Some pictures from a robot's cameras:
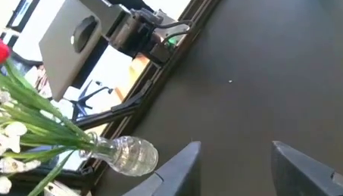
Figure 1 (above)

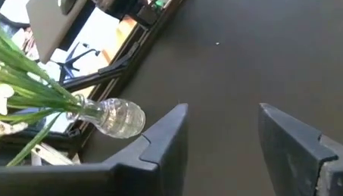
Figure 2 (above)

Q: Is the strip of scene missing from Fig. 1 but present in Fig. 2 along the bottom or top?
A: Bottom.
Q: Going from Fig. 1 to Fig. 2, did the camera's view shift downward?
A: Yes.
